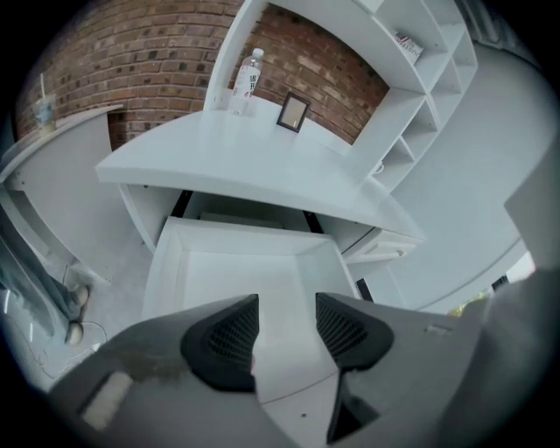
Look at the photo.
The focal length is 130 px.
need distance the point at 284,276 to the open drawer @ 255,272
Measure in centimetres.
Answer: 6.5 centimetres
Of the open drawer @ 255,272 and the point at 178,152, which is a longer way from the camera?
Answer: the open drawer @ 255,272
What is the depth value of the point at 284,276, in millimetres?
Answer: 270 millimetres
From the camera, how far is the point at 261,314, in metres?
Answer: 0.203 metres
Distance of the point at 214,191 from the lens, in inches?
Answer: 4.0 inches
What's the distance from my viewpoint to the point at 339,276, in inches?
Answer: 10.3 inches
